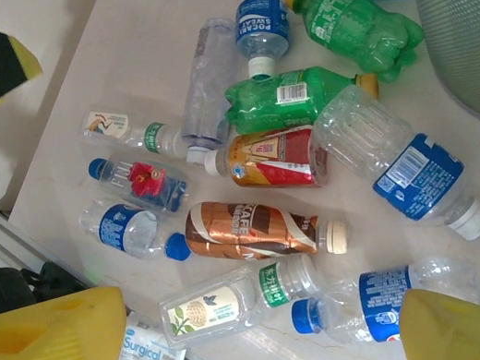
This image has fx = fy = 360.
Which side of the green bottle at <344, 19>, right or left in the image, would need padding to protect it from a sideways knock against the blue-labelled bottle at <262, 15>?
left

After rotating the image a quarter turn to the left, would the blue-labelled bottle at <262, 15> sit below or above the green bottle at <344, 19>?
below

